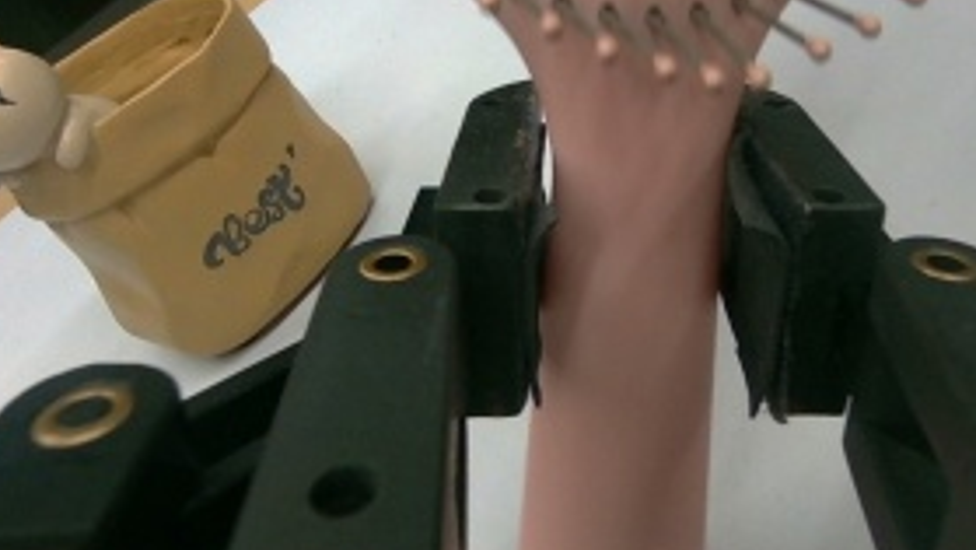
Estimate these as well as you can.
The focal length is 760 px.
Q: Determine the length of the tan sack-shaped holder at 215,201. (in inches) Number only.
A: 3.9
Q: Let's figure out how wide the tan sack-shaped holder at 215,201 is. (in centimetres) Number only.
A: 7.0
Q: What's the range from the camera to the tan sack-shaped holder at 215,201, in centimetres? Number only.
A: 20.0
